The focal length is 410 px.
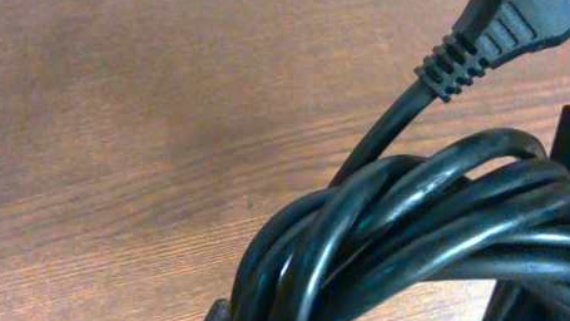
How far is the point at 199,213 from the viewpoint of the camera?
242mm

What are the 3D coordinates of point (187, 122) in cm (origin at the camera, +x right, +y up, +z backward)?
(-6.2, 2.4, -25.6)

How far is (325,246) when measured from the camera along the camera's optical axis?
74 mm

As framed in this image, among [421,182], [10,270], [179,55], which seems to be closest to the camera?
[421,182]

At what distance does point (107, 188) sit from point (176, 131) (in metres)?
0.05

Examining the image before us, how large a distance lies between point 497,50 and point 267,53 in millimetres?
197

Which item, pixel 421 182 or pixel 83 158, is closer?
pixel 421 182

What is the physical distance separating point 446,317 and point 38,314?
23.7 centimetres

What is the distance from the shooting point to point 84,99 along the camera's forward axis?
0.825ft

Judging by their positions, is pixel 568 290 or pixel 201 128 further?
pixel 201 128

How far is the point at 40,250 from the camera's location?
0.23 metres

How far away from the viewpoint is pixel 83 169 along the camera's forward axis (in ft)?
0.79

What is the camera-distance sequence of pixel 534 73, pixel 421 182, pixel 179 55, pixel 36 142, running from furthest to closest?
1. pixel 534 73
2. pixel 179 55
3. pixel 36 142
4. pixel 421 182

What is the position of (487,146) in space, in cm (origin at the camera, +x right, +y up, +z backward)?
(4.1, 0.3, -8.3)

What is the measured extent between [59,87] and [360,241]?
242mm

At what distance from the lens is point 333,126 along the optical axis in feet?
0.88

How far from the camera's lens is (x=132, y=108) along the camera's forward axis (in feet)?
0.83

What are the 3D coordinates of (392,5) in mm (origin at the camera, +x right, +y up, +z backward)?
(77, 111, -299)

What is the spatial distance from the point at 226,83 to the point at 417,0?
0.15 m

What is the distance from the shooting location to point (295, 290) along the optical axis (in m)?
0.07

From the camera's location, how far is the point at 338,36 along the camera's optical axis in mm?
286

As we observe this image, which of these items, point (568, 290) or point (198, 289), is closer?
point (568, 290)

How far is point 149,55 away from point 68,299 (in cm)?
15.6
